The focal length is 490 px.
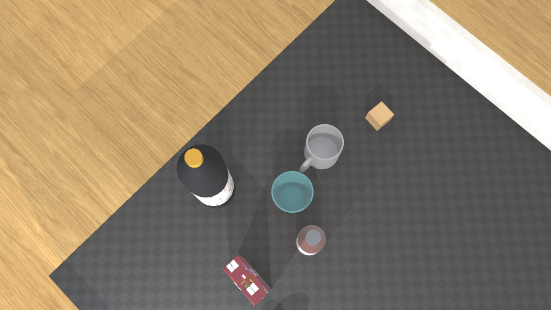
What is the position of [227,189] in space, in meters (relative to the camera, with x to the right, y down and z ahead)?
(-0.099, 0.072, 1.009)

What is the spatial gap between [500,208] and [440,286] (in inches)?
9.06

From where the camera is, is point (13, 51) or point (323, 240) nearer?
point (323, 240)

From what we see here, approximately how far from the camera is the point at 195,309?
41.66 inches

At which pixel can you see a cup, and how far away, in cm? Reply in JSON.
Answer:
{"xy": [292, 192], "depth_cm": 111.6}

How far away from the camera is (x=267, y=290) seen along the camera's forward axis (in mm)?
889

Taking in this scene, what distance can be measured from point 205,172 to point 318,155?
361mm

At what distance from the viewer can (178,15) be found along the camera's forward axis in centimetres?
193.0

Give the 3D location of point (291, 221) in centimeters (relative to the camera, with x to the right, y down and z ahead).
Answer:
(3.7, 15.0, 110.4)

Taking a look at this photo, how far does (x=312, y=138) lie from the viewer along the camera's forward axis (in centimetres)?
113.9

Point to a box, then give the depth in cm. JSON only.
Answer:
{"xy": [246, 279], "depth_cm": 89.4}

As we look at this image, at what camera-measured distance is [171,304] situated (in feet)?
3.482

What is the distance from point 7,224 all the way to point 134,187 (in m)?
0.463

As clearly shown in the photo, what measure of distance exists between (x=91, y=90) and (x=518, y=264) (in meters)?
1.544

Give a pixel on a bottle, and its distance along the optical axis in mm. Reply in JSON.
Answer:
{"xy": [206, 176], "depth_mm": 863}

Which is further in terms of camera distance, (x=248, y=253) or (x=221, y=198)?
(x=248, y=253)

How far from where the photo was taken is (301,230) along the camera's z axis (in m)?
0.995

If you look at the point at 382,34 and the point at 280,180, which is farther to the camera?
the point at 382,34

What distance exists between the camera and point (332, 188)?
1.122 m

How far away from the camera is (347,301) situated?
1.060m
